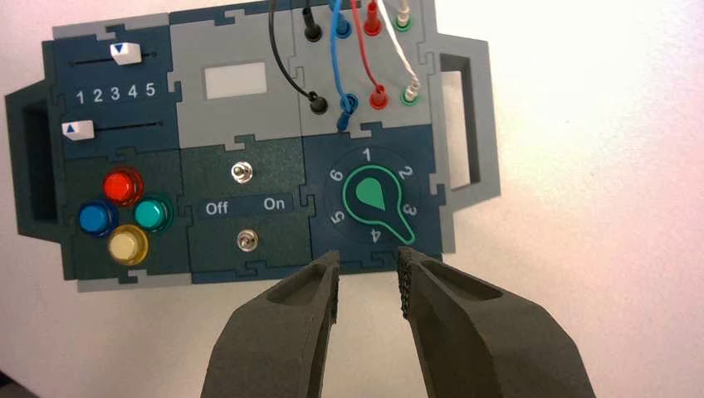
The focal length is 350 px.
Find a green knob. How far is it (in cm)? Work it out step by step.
Location: (371, 196)
Endpoints: (373, 225), (396, 177)
Apparent size = sqrt((396 - 373)^2 + (225 - 177)^2) = 53 px
Real size ≈ 3.7 cm
Distance from the camera = focal length * real size / apparent size = 350 * 3.7 / 53 = 24.4 cm
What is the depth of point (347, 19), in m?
0.270
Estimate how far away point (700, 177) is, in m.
0.336
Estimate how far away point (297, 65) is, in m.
0.274
